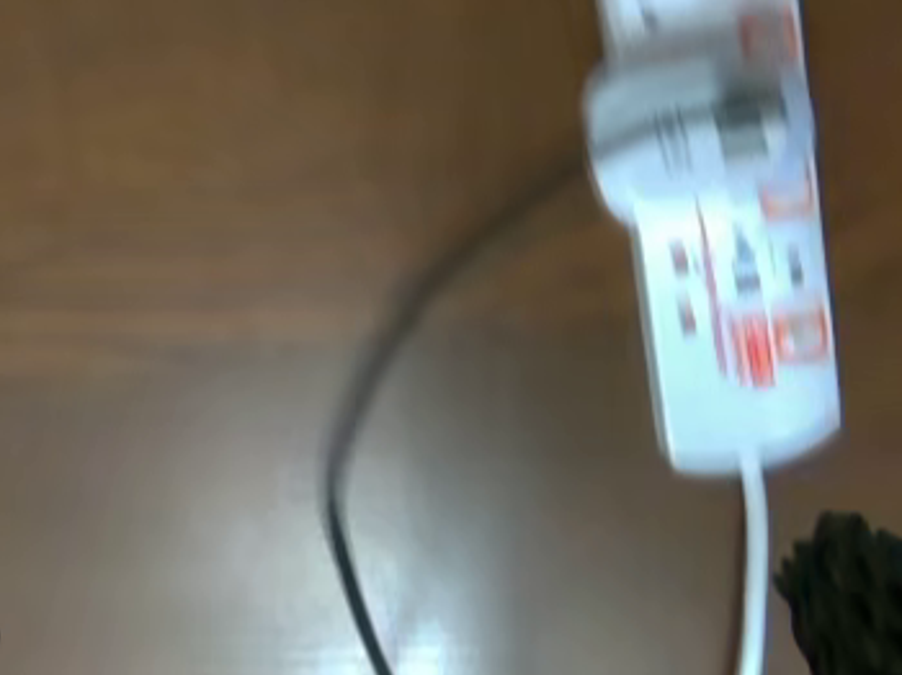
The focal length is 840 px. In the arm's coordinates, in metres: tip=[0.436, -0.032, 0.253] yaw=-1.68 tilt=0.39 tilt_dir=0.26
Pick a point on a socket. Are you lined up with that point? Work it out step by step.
Socket: pixel (712, 186)
Going straight down, the gripper lands at: (440, 353)
Offset right in the image ≈ 0.090 m
Offset up in the image ≈ 0.064 m
Image right, in the arm's axes = (cos(yaw), sin(yaw)) = (cos(-1.68), sin(-1.68)) = (-0.109, -0.994)
Image up, in the arm's axes = (-sin(yaw), cos(yaw)) = (0.994, -0.109)
Move = offset right × image right + offset up × image up = 0.090 × (-0.109, -0.994) + 0.064 × (0.994, -0.109) = (0.054, -0.096) m
Goal = tip + move = (0.436, -0.032) + (0.054, -0.096) = (0.490, -0.128) m
Distance to move = √(0.054² + (-0.096)²) = 0.110 m
Lined up (within 0.02 m)? 0.110 ≥ 0.02, so no
